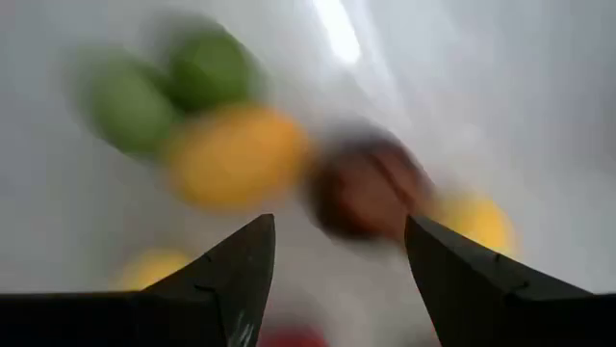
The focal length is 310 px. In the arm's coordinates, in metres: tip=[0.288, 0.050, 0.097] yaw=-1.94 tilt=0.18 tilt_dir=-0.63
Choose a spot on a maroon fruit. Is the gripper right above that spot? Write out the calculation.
Maroon fruit: pixel (369, 186)
Where the gripper would land: (318, 173)
Gap right in the picture: about 0.026 m
Gap up in the picture: about -0.002 m
Picture right, in the arm's axes = (cos(yaw), sin(yaw)) = (cos(-1.94), sin(-1.94)) = (-0.361, -0.933)
Picture up, in the arm's axes = (-sin(yaw), cos(yaw)) = (0.933, -0.361)
Move = gap right * picture right + gap up * picture up = 0.026 * (-0.361, -0.933) + (-0.002) * (0.933, -0.361) = (-0.011, -0.024) m
New position = tip + move = (0.288, 0.050) + (-0.011, -0.024) = (0.277, 0.026) m
Length of the move = sqrt((-0.011)^2 + (-0.024)^2) = 0.026 m
Lined up (within 0.02 m)? 0.026 >= 0.02, so no
